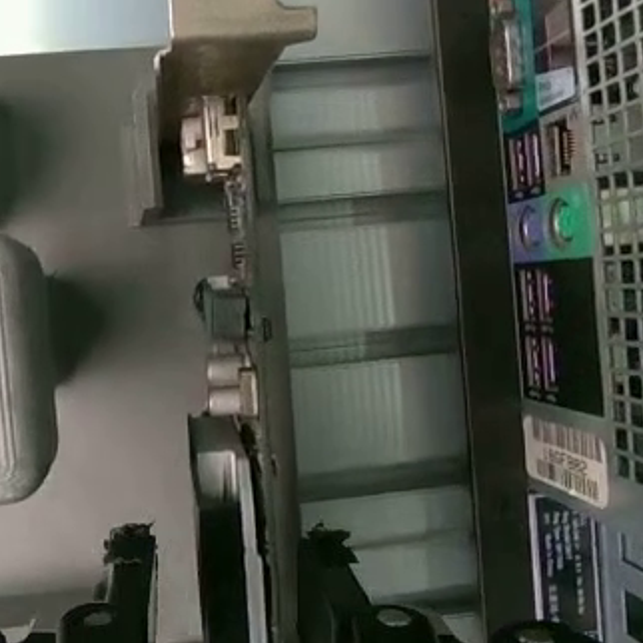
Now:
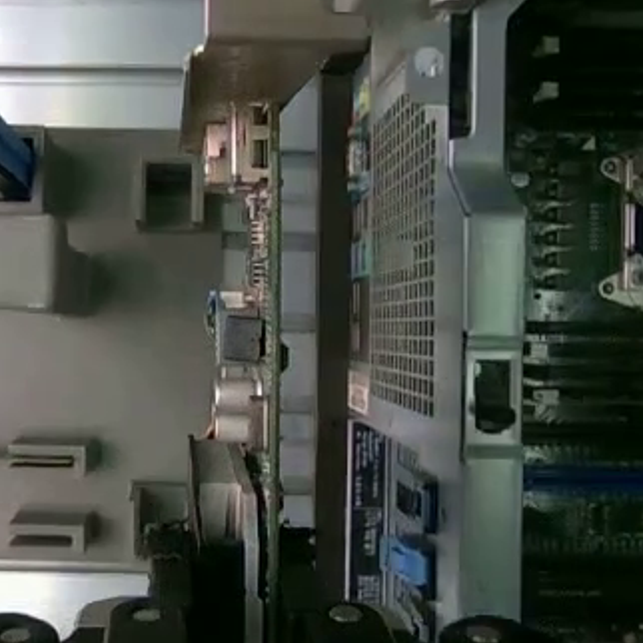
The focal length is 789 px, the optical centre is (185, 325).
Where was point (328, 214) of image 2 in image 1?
[464, 156]
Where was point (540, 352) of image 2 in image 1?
out of view
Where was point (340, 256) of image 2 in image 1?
[497, 226]
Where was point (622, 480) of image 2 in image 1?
out of view
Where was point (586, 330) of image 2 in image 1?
out of view
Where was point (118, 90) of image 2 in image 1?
out of view
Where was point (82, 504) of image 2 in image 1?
out of view
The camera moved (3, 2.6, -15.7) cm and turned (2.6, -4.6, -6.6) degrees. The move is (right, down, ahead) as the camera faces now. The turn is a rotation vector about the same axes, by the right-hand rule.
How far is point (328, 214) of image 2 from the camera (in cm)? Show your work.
Same point in image 1: (464, 156)
Lens distortion: small
With the camera's turn undone = (464, 156) rotated by (-2.6, 4.6, 6.6) degrees = (551, 226)
Disparity in x = 551 - 328 = 223 px
Pixels from centre = 551 - 185 = 366 px
Depth = (focal length * move right - pixels from centre * move ahead) / disparity = (789 * 3 - 366 * (-15.7)) / 223 = (2367 - (-5746.2)) / 223 = 8113.2 / 223 = 36.4 cm
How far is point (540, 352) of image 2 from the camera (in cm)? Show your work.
Same point in image 1: out of view, so can't triangulate
Estimated depth ≈ 35.2 cm
